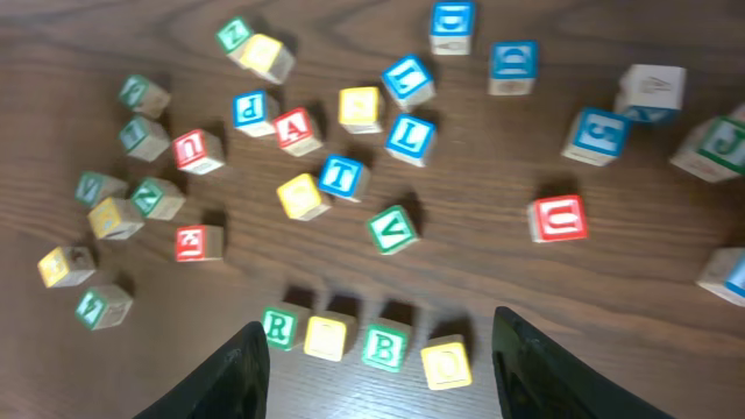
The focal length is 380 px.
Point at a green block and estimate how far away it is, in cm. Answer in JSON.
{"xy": [387, 339], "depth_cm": 28.3}
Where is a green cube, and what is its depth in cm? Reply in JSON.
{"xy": [389, 226], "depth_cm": 29.4}
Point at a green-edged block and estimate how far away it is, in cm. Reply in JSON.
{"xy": [723, 144], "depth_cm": 24.5}
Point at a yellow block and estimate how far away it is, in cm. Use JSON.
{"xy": [324, 338], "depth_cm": 29.6}
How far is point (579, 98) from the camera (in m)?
0.299
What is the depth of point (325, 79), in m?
0.357
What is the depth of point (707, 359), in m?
0.257
